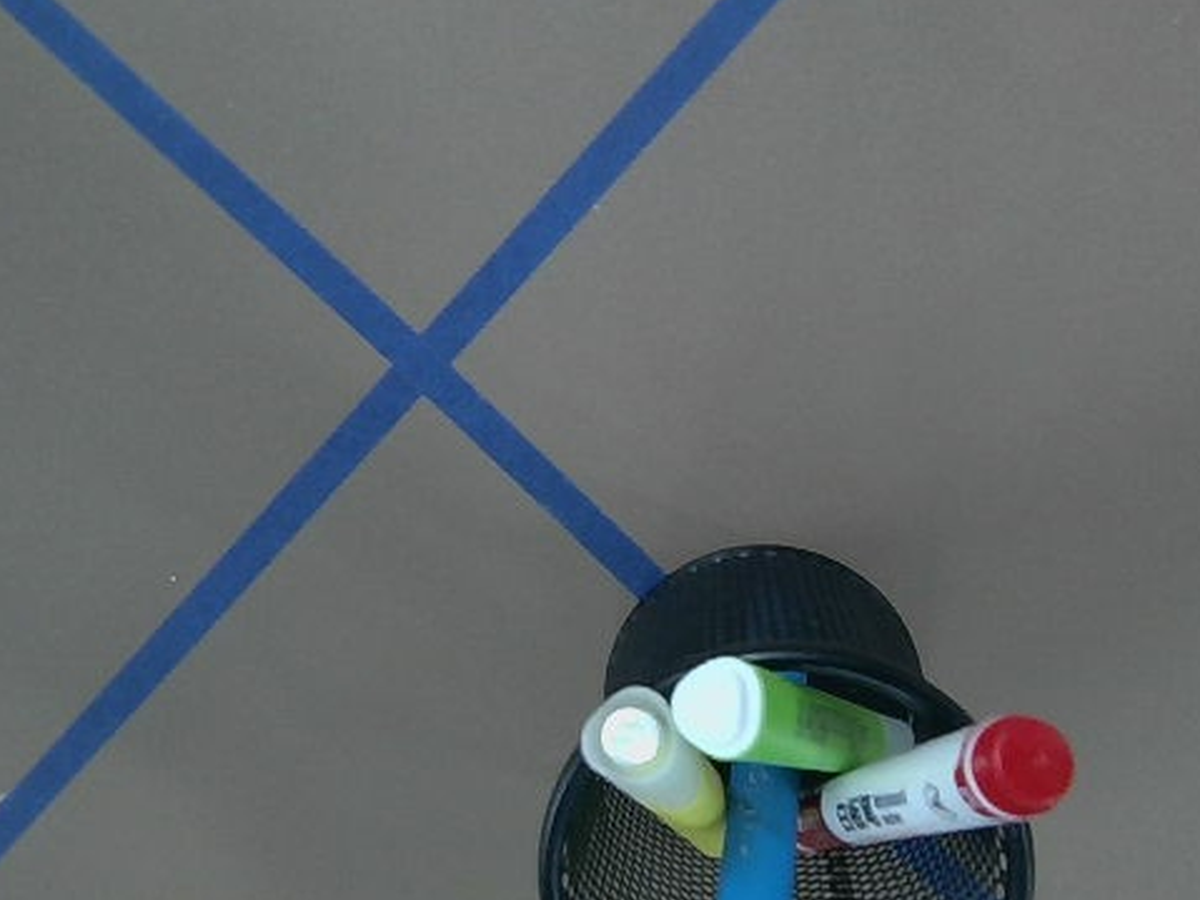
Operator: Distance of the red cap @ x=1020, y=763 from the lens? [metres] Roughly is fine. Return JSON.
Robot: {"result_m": 0.15}
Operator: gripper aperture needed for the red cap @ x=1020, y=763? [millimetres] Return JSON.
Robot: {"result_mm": 13}
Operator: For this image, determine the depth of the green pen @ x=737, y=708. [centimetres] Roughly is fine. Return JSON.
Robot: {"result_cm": 17}
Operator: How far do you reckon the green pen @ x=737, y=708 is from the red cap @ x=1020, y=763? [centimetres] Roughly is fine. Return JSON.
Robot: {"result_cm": 4}
